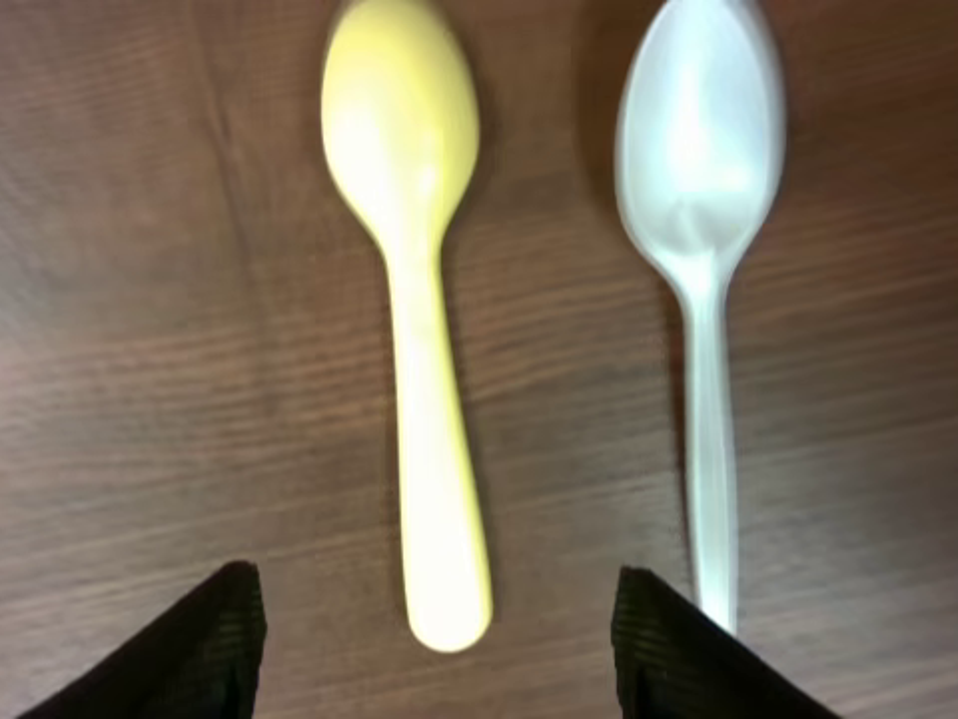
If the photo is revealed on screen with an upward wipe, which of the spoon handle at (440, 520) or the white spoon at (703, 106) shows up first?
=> the spoon handle
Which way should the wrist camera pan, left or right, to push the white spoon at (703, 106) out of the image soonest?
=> left
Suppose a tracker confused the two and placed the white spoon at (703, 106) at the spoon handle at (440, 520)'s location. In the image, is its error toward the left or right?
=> left
